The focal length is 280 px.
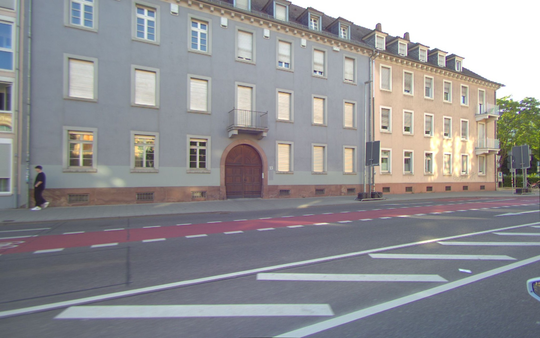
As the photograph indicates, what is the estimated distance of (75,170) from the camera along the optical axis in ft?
44.7

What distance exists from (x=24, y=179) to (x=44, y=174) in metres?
1.31

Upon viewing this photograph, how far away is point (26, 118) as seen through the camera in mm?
12667

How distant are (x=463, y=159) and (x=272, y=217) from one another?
27610mm

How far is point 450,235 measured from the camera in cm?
654

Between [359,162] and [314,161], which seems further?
[359,162]

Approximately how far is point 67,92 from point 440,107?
29614mm

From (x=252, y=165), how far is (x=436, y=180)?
19.0m

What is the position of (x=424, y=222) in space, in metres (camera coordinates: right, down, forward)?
(4.72, 1.52, 8.58)

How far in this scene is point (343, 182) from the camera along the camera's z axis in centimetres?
2132

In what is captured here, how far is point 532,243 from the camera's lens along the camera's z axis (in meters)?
5.88

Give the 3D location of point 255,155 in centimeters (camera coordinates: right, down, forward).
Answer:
(-107, -100, 1829)

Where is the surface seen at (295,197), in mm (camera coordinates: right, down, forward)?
(1496, 1632, 18024)

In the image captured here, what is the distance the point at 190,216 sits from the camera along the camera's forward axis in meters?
10.2

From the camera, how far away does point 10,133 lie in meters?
12.5

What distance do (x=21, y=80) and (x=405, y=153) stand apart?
28.5m

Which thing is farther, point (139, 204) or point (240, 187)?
point (240, 187)

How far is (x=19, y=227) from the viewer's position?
316 inches

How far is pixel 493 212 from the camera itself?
35.1 feet

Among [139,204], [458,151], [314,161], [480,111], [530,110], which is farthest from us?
[530,110]

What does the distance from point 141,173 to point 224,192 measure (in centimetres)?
475

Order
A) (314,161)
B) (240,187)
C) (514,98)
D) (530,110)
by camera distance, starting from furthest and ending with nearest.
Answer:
(514,98), (530,110), (314,161), (240,187)

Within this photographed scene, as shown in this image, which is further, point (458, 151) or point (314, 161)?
point (458, 151)
